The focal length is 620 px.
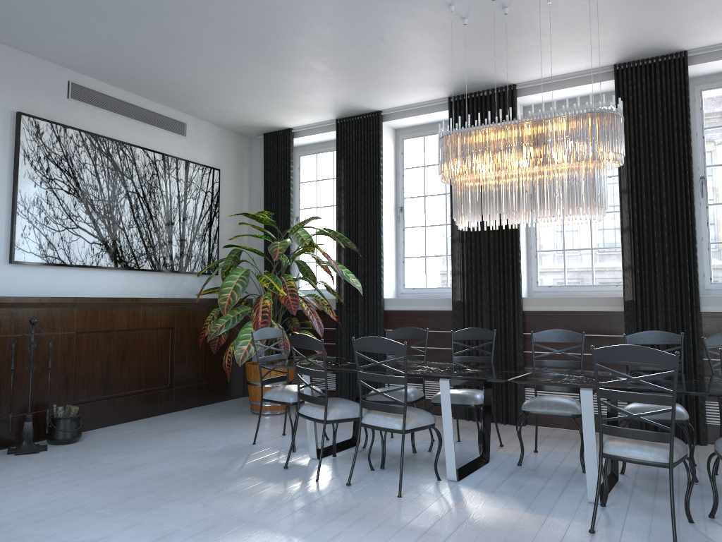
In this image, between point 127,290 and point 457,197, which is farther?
point 127,290

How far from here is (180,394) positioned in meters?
6.79

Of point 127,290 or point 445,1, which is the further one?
point 127,290

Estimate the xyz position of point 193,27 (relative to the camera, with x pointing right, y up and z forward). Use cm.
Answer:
(-131, 170, 489)

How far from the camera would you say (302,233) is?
7373 millimetres

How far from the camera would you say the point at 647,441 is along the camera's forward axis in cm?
317

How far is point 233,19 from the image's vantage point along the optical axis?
187 inches

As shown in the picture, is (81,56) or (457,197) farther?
(81,56)

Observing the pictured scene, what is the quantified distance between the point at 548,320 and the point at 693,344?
122 cm

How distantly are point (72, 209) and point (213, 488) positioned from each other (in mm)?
3047

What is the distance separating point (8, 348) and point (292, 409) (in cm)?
292

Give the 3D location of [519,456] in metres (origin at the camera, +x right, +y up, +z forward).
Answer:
(1.21, -1.60, 4.75)

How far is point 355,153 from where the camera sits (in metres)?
7.16

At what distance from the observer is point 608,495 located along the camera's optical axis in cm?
378

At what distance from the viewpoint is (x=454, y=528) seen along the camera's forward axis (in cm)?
323

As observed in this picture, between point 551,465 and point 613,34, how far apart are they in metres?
3.38

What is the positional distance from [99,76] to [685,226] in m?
5.45

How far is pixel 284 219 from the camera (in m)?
7.67

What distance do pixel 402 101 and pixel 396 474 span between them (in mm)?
3957

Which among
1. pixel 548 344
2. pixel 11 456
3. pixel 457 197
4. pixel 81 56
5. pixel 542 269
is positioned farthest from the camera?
pixel 542 269

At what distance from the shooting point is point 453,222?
21.1 feet

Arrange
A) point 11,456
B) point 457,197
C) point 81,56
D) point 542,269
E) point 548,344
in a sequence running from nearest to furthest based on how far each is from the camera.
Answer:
point 457,197 → point 11,456 → point 81,56 → point 548,344 → point 542,269

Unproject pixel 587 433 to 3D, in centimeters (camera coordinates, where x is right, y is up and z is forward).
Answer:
(131, -108, 360)
